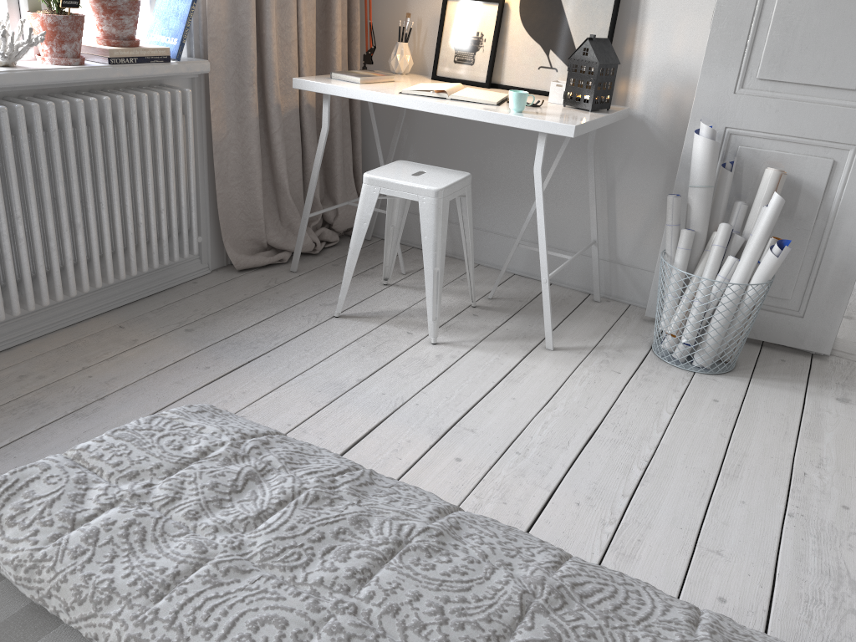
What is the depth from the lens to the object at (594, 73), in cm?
260.2
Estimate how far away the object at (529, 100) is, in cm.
257.2
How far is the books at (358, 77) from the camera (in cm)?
284.0
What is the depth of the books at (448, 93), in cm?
265.0
